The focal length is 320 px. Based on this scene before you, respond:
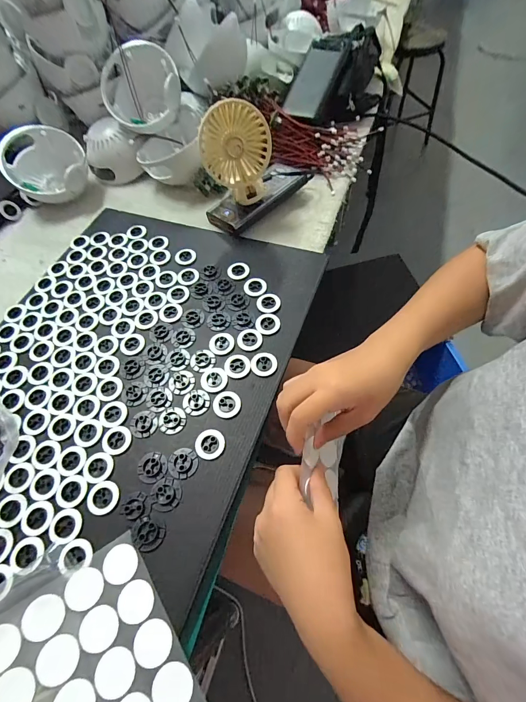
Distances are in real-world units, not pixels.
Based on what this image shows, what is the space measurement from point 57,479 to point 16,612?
99mm

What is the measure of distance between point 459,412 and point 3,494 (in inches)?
16.53

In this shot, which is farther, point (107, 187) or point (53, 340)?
point (107, 187)

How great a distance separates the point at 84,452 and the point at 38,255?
12.82 inches

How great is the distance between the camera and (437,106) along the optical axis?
2.087m

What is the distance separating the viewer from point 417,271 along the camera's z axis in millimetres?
1856

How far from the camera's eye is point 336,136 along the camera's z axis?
0.556 m

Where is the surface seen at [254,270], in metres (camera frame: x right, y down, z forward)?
(-0.012, -0.104, 0.424)

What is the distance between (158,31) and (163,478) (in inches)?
26.29

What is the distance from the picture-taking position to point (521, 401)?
0.232 meters

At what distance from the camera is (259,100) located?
547 millimetres

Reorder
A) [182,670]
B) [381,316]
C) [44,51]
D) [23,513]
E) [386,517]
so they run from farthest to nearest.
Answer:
[381,316]
[44,51]
[386,517]
[23,513]
[182,670]

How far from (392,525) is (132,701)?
0.965 feet

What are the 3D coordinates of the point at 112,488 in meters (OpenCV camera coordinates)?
(-0.138, 0.127, 0.290)

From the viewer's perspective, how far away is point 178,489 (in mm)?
287

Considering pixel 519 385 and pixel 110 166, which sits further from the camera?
pixel 110 166

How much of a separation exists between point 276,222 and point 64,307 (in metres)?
0.311

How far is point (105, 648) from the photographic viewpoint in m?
0.230

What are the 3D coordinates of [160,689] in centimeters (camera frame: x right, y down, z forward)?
(-7.3, 24.0, 21.8)

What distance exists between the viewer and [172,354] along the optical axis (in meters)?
0.362

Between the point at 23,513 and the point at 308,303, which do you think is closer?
the point at 23,513

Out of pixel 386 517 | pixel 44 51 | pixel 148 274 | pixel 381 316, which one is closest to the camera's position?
pixel 386 517

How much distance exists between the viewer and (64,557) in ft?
0.850
